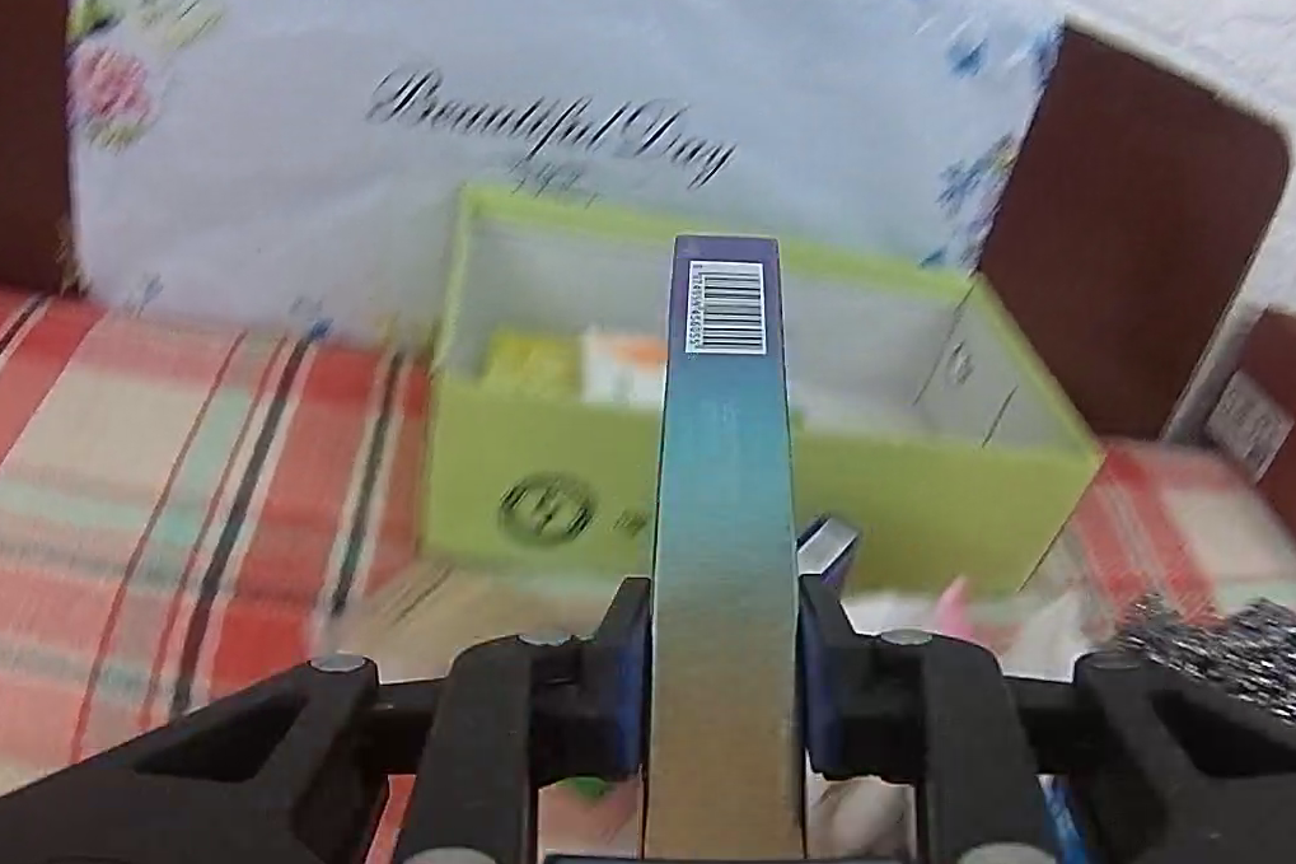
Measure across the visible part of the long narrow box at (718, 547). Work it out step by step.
Physical size ≈ 2.1 cm
Edge pixels: (651, 547), (795, 547)
Size in the image = 795 − 651 = 144 px
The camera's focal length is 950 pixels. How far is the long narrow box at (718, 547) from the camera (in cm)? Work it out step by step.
Distance = focal length × physical size / size in the image = 950 × 2.1 / 144 = 13.9 cm
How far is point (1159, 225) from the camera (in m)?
0.528
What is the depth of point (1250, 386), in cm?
60.5
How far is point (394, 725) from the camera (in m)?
0.087
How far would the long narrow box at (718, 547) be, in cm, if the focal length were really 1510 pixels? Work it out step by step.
Distance = focal length × physical size / size in the image = 1510 × 2.1 / 144 = 22.0 cm
